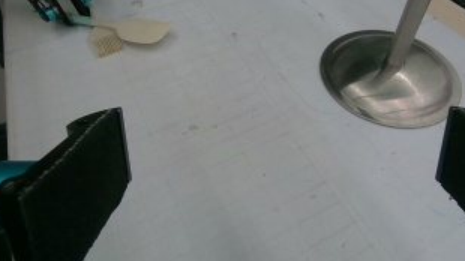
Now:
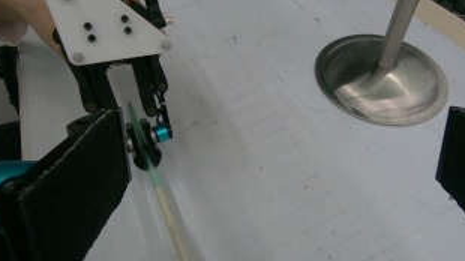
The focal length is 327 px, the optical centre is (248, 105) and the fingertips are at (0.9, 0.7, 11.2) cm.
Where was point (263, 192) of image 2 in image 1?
[267, 202]
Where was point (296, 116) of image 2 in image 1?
[300, 118]
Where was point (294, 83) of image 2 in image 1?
[298, 82]
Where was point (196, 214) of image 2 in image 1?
[198, 226]
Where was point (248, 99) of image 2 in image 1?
[249, 101]
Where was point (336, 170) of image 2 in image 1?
[345, 177]
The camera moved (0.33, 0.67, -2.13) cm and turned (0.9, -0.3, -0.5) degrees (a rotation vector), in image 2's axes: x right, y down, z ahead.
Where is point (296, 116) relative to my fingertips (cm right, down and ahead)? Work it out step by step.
Same point in image 1: (300, 118)
Lens distortion: small
With the camera's turn undone = (300, 118) rotated by (-0.9, 0.3, 0.5) degrees = (302, 124)
Disparity in y = 124 - 116 = 8 px, too small to triangulate
Estimated depth ≈ 34.0 cm
Right of the camera = (x - centre x) · depth / focal length = (296 - 248) · 34.0 / 327 = 5.0 cm
Down from the camera = (y - centre y) · depth / focal length = (116 - 105) · 34.0 / 327 = 1.1 cm
From the fingertips = (right, down, depth) - fingertips = (5.0, 1.1, 34.0) - (0.9, 0.7, 11.2) = (4.1, 0.4, 22.8) cm
Between the fingers? no
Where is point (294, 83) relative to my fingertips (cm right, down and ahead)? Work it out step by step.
Same point in image 1: (298, 82)
Lens distortion: small
With the camera's turn undone = (298, 82) rotated by (-0.9, 0.3, 0.5) degrees = (300, 88)
Disparity in x = 300 - 294 = 6 px, too small to triangulate
Estimated depth ≈ 37.1 cm
Right of the camera = (x - centre x) · depth / focal length = (294 - 248) · 37.1 / 327 = 5.2 cm
Down from the camera = (y - centre y) · depth / focal length = (83 - 105) · 37.1 / 327 = -2.5 cm
From the fingertips = (right, down, depth) - fingertips = (5.2, -2.5, 37.1) - (0.9, 0.7, 11.2) = (4.3, -3.2, 25.9) cm
Between the fingers? no
